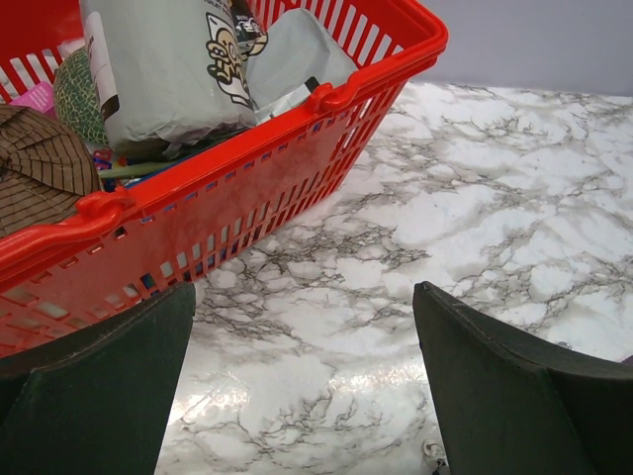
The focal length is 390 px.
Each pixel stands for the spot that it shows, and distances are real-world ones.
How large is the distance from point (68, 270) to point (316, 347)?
10.19 inches

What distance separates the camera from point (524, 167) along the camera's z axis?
61.2cm

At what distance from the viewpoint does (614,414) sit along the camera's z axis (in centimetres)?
5.0

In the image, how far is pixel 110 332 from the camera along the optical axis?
0.094 meters

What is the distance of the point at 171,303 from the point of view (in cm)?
12.7

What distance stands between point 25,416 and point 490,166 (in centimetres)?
63.5

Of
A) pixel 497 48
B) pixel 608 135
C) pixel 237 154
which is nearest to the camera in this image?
pixel 237 154

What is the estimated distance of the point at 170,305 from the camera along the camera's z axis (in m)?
0.126

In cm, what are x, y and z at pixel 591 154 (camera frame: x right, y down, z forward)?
(46.9, -15.0, 65.8)

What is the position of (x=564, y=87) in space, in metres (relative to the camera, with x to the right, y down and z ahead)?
(0.468, -0.295, 0.732)

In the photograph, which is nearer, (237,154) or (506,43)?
(237,154)

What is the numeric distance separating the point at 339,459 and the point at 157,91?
0.354 metres

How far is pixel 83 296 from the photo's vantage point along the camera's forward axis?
269mm

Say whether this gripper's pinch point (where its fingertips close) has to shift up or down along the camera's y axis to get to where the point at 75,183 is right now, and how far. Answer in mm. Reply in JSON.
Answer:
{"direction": "up", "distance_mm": 52}

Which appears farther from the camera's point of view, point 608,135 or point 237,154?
point 608,135

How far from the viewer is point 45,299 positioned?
23.8 centimetres

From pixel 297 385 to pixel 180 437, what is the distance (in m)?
0.118

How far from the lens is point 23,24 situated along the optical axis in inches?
14.43

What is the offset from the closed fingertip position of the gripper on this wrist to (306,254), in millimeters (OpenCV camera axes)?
(-9, -4, 318)

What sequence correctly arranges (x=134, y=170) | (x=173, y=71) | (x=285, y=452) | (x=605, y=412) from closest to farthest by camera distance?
(x=605, y=412)
(x=173, y=71)
(x=134, y=170)
(x=285, y=452)

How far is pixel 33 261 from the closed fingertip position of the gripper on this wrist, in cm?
12.9

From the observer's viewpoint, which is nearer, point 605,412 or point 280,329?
point 605,412

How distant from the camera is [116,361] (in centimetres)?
9.3

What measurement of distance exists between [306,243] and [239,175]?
20.7 centimetres

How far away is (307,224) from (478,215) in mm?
248

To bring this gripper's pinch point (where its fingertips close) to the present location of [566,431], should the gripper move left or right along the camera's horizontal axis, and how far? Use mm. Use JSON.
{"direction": "right", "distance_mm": 44}

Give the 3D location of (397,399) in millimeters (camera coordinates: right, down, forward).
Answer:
(82, 166, 408)
